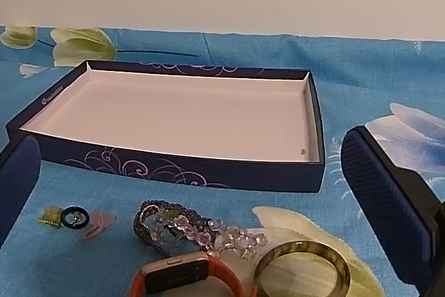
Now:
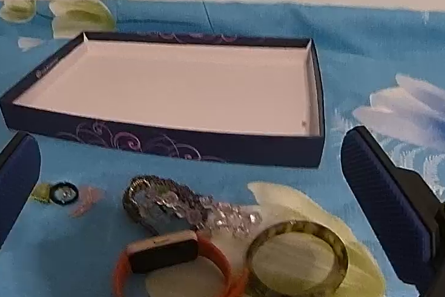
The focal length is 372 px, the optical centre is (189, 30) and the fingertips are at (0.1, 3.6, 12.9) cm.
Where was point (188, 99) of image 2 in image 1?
[191, 128]
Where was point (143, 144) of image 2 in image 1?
[151, 171]
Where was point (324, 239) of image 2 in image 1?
[327, 258]
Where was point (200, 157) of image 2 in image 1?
[205, 184]
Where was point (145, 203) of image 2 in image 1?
[156, 227]
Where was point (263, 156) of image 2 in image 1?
[265, 182]
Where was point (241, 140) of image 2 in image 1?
[244, 166]
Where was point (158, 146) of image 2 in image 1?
[165, 173]
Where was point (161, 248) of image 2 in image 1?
[174, 269]
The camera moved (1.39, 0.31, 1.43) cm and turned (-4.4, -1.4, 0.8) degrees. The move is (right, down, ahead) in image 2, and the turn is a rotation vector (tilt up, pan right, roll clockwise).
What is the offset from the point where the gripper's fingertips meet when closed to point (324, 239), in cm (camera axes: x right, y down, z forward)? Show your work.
Match in image 1: (327, 258)
Lens distortion: too large to triangulate
Depth ≈ 19.8 cm
Right of the camera ≈ 8.6 cm
Down from the camera ≈ 13.2 cm
From the fingertips = (right, down, depth) - fingertips = (8.6, 13.2, 19.8) - (0.1, 3.6, 12.9) = (8.5, 9.6, 6.9) cm
Between the fingers? no
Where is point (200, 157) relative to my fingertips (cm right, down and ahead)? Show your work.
Match in image 1: (205, 184)
Lens distortion: too large to triangulate
Depth ≈ 28.4 cm
Right of the camera ≈ 0.9 cm
Down from the camera ≈ 10.1 cm
From the fingertips = (right, down, depth) - fingertips = (0.9, 10.1, 28.4) - (0.1, 3.6, 12.9) = (0.8, 6.5, 15.5) cm
Between the fingers? no
